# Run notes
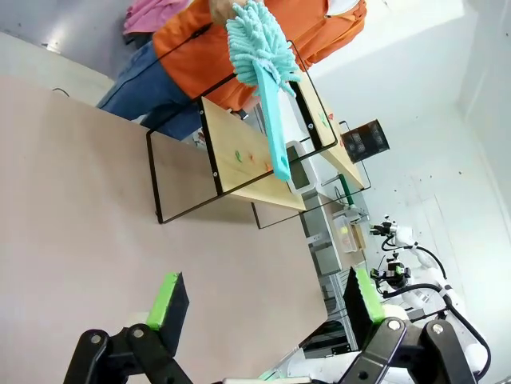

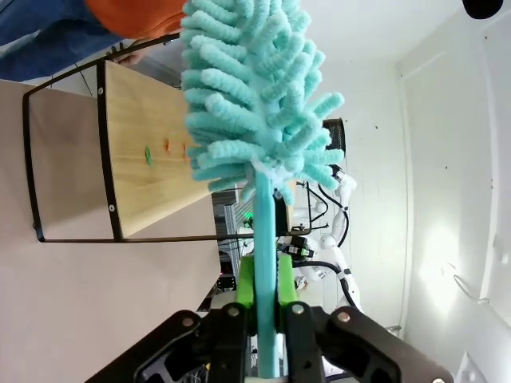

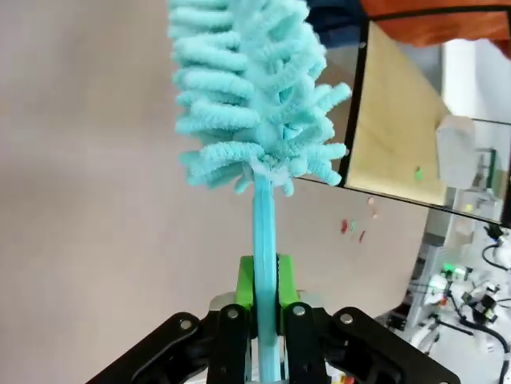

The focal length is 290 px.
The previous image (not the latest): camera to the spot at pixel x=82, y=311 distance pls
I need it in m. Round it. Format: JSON {"result_m": 0.38}
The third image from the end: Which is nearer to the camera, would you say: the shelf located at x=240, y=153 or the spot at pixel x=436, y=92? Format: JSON {"result": "shelf located at x=240, y=153"}
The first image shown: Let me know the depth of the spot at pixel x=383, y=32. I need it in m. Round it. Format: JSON {"result_m": 1.89}
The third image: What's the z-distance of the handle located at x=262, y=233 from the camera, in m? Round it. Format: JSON {"result_m": 0.12}
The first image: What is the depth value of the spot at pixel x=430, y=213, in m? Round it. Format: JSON {"result_m": 3.43}
